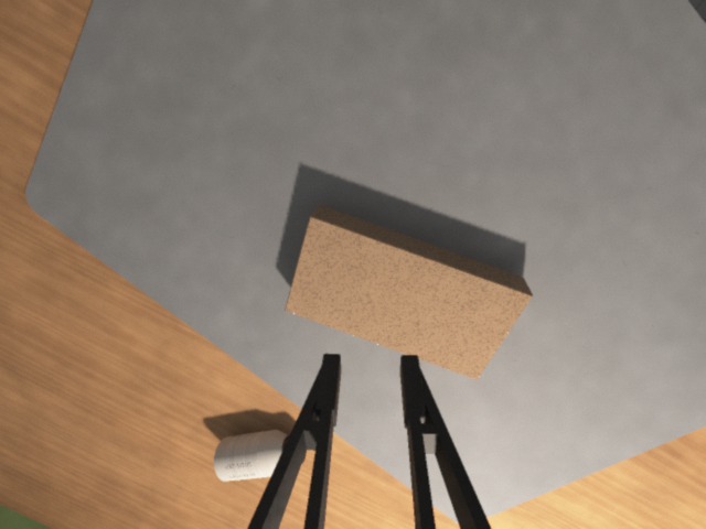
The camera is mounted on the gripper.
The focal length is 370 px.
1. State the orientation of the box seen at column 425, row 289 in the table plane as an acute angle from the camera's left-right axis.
about 17 degrees
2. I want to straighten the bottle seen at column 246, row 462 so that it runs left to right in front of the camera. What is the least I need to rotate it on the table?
about 22 degrees
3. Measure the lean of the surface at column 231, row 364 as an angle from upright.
about 88 degrees
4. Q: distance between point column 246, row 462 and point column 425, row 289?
about 27.9 cm
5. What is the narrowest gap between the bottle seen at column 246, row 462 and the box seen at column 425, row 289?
about 16.3 cm
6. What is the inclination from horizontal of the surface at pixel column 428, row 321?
about 0 degrees
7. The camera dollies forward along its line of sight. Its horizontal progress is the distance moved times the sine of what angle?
about 28 degrees
